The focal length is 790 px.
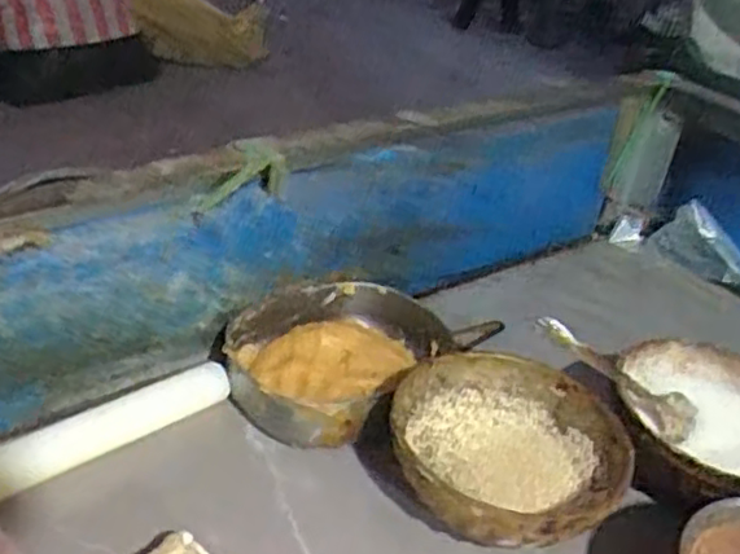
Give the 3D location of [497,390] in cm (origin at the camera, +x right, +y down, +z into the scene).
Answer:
(9.3, 8.3, 57.7)

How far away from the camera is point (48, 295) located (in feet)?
1.68

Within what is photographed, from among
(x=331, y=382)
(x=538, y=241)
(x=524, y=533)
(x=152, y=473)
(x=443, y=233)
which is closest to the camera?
(x=524, y=533)

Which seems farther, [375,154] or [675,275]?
[675,275]

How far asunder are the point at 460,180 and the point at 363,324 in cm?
17.0

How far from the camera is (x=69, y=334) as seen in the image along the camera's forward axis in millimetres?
541

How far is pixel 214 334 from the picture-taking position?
0.61m

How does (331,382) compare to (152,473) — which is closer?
(152,473)

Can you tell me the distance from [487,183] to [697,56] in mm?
641

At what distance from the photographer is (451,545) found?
1.649 ft

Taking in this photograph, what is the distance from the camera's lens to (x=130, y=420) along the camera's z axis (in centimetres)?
52.8

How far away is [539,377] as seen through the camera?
575 millimetres

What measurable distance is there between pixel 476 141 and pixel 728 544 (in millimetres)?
371

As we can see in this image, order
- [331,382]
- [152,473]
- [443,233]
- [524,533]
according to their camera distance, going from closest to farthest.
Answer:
[524,533]
[152,473]
[331,382]
[443,233]

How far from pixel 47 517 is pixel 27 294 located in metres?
0.14

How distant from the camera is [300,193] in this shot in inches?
23.91

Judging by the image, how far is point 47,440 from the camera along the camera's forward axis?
500 mm

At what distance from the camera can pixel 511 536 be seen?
17.88 inches

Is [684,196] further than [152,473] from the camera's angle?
Yes

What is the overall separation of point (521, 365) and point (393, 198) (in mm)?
188

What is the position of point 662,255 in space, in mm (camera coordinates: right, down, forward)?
(326, -24, 881)

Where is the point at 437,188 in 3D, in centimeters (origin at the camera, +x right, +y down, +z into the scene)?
(6.0, -7.9, 70.0)

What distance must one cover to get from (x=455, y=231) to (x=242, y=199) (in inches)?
9.54
